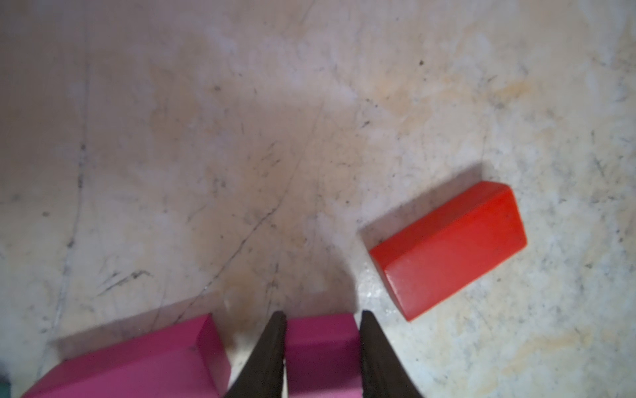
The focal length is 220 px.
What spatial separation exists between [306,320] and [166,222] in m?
0.067

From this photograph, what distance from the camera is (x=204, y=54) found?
0.078 meters

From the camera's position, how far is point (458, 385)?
0.120 m

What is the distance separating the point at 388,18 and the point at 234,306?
4.86 inches

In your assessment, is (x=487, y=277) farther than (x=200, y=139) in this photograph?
Yes

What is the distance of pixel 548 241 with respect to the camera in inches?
4.43

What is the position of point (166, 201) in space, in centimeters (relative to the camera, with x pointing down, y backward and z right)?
(0.2, -8.4, -5.8)

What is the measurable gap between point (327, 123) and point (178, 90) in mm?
54

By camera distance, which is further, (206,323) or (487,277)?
(487,277)

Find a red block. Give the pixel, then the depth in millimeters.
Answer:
(447, 249), 91 millimeters

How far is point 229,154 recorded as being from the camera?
0.084m

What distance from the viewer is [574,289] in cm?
12.0

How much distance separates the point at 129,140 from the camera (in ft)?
0.258

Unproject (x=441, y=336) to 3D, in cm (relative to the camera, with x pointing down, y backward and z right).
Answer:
(6.6, -11.3, 6.1)

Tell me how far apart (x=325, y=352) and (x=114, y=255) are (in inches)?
3.41

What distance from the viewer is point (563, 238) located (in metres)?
0.113

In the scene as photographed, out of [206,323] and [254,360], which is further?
[206,323]

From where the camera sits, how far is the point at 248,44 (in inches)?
3.11
